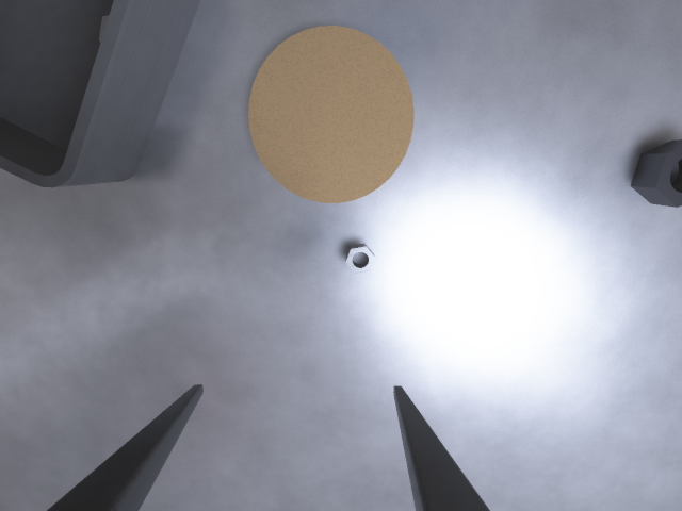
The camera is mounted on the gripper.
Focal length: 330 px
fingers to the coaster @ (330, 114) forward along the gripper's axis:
0.088m
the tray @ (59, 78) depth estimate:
0.182m
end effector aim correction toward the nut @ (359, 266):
0.028m right; 0.023m up
